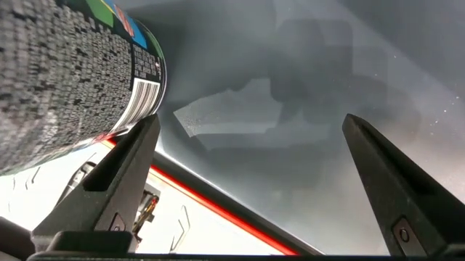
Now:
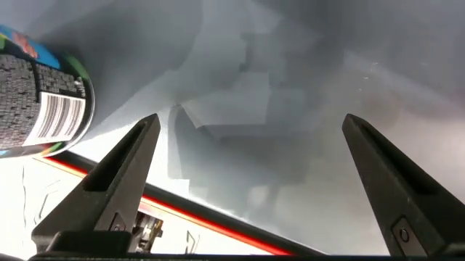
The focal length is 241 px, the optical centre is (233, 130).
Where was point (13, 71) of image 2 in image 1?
[119, 55]
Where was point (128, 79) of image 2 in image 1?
[201, 71]
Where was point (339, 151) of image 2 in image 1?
hidden
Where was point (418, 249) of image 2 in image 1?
on the gripper
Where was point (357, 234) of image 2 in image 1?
hidden
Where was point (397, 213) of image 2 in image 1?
on the gripper
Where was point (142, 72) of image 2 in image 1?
[217, 67]
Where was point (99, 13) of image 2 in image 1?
out of view
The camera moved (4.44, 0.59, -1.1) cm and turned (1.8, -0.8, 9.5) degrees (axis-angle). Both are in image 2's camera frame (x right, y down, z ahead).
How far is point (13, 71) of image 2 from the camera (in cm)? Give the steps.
In image 1: (119, 55)
Lens distortion: small
Without the rotation = (119, 55) rotated by (-1.8, 0.8, -9.5) degrees = (114, 83)
Disparity in x = 114 − 13 = 101 px
Pixels from centre = 114 − 233 = -119 px
Depth = (focal length × move right − pixels from centre × move ahead) ÷ disparity = (241 × 4.44 − (-119) × (-1.1)) ÷ 101 = (1070.04 − 130.9) ÷ 101 = 939.14 ÷ 101 = 9.3 cm
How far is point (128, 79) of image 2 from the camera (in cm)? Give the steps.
In image 1: (201, 71)
Lens distortion: small
Without the rotation = (201, 71) rotated by (-1.8, 0.8, -9.5) degrees = (196, 85)
Disparity in x = 196 − 128 = 68 px
Pixels from centre = 196 − 233 = -37 px
Depth = (focal length × move right − pixels from centre × move ahead) ÷ disparity = (241 × 4.44 − (-37) × (-1.1)) ÷ 68 = (1070.04 − 40.7) ÷ 68 = 1029.34 ÷ 68 = 15.1 cm
